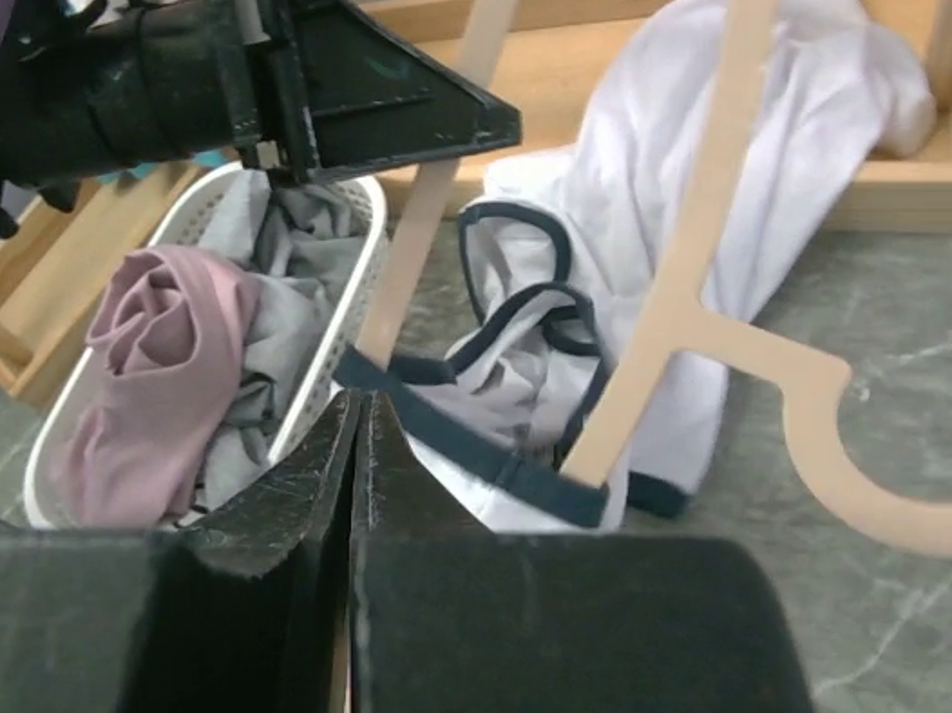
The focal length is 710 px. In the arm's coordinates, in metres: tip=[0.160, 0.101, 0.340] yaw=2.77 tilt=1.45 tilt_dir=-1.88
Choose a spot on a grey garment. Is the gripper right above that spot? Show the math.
Grey garment: pixel (297, 239)
Going straight down, the gripper lands at: (642, 632)
Error right in the image ~ -0.208 m
Error up in the image ~ 0.301 m
Image right, in the arm's axes = (cos(yaw), sin(yaw)) = (cos(2.77), sin(2.77)) = (-0.932, 0.363)
Image up, in the arm's axes = (-sin(yaw), cos(yaw)) = (-0.363, -0.932)
Move = error right * image right + error up * image up = -0.208 * (-0.932, 0.363) + 0.301 * (-0.363, -0.932) = (0.085, -0.356) m
Target = tip + move = (0.160, 0.101) + (0.085, -0.356) = (0.245, -0.255) m
Distance to move = sqrt(0.085**2 + (-0.356)**2) = 0.366 m
Lined up (within 0.02 m)? 0.366 >= 0.02, so no
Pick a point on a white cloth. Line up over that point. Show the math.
White cloth: pixel (846, 95)
Going straight down, the gripper lands at: (642, 632)
Error right in the image ~ 0.188 m
Error up in the image ~ 0.291 m
Image right, in the arm's axes = (cos(yaw), sin(yaw)) = (cos(2.77), sin(2.77)) = (-0.932, 0.363)
Image up, in the arm's axes = (-sin(yaw), cos(yaw)) = (-0.363, -0.932)
Move = error right * image right + error up * image up = 0.188 * (-0.932, 0.363) + 0.291 * (-0.363, -0.932) = (-0.281, -0.203) m
Target = tip + move = (0.160, 0.101) + (-0.281, -0.203) = (-0.121, -0.102) m
Distance to move = sqrt((-0.281)**2 + (-0.203)**2) = 0.347 m
Lined up to begin with (within 0.02 m)? 0.347 >= 0.02, so no
